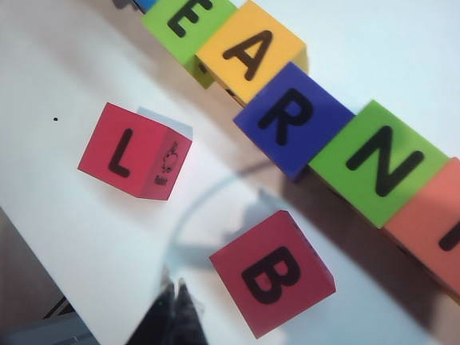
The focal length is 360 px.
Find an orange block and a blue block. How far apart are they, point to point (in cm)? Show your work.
Orange block: at (253, 45), depth ≈ 22.6 cm
Blue block: at (292, 117), depth ≈ 21.2 cm
Difference across the image ≈ 5.1 cm
Depth difference = 22.6 - 21.2 = 1.4 cm
Straight-line distance = sqrt(difference across the image^2 + depth difference^2) = sqrt(5.1^2 + 1.4^2) = 5.3 cm
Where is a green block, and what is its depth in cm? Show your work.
Position in the image: (356, 183)
Opposite edges: (343, 196), (410, 129)
Span in the image = sqrt((410 - 343)^2 + (196 - 129)^2) = 95 px
Real span ≈ 5.0 cm
Distance from the camera = focal length * real span / span in the image = 360 * 5.0 / 95 = 18.9 cm
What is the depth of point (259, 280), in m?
0.203
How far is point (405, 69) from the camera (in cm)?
24.6
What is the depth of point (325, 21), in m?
0.266
